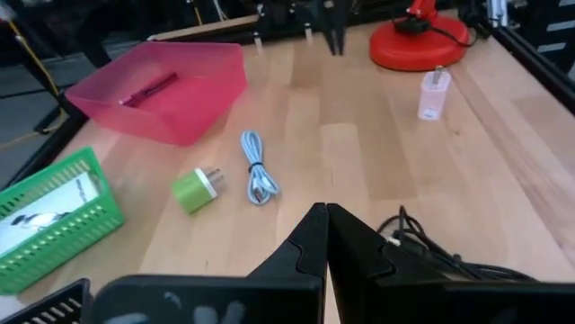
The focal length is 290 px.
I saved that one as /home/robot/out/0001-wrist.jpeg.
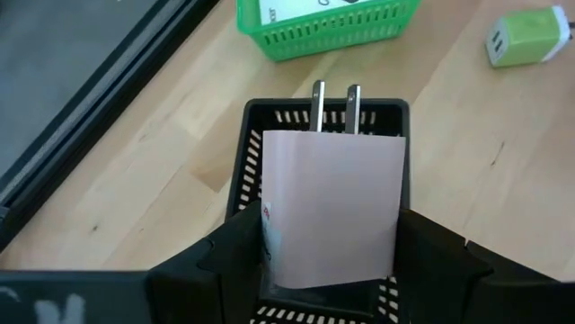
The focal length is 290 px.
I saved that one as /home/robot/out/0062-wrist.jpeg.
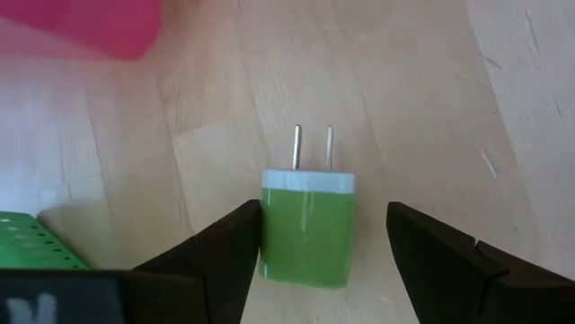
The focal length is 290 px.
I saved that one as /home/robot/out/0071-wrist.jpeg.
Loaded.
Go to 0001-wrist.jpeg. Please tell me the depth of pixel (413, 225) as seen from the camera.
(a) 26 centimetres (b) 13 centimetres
a
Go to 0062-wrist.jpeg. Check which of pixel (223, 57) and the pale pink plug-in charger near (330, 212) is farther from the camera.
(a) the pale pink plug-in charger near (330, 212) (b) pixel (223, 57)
b
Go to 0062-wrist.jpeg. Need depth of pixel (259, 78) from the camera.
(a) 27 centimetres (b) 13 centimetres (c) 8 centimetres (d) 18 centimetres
a
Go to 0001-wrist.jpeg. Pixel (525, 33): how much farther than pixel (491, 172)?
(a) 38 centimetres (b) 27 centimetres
b
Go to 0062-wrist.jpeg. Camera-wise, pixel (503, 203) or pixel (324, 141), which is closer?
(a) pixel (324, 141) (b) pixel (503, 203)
a
